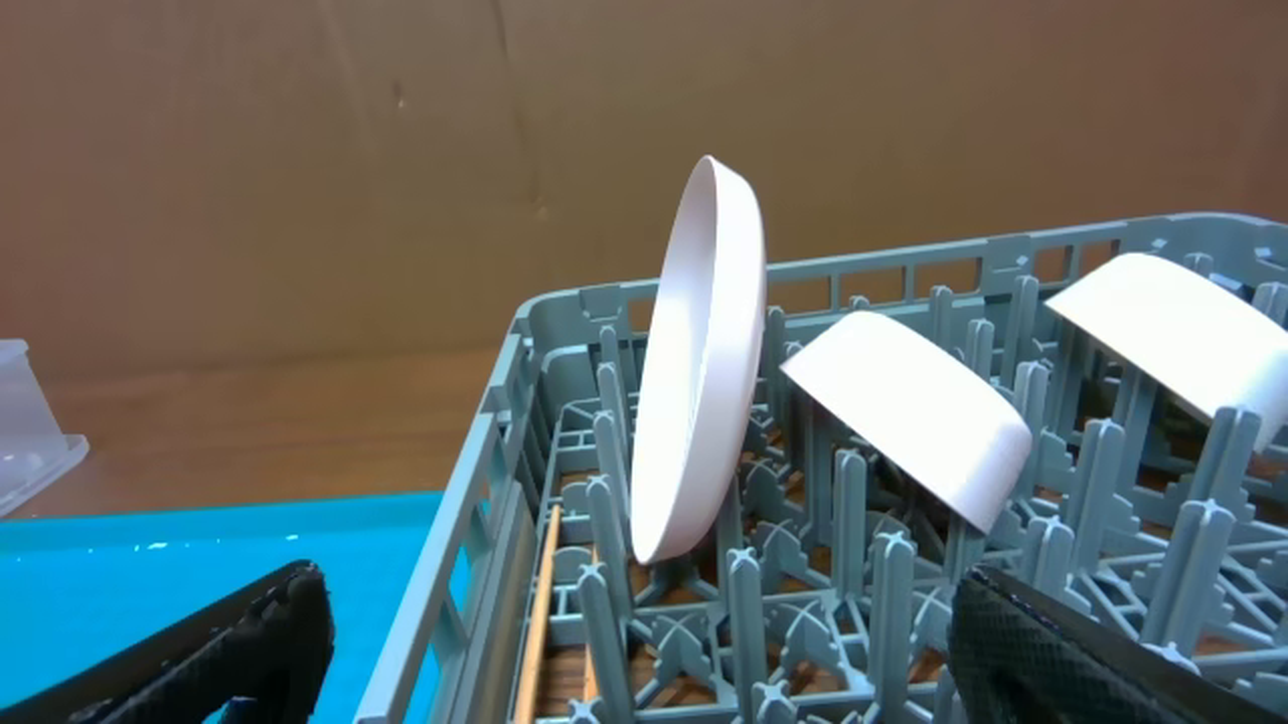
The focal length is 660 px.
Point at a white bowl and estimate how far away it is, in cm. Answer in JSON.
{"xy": [717, 292], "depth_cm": 22.0}
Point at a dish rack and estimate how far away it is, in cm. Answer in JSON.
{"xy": [816, 596], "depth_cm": 30.3}
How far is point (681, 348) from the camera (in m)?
0.348
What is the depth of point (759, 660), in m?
0.240
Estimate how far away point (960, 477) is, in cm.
25.4
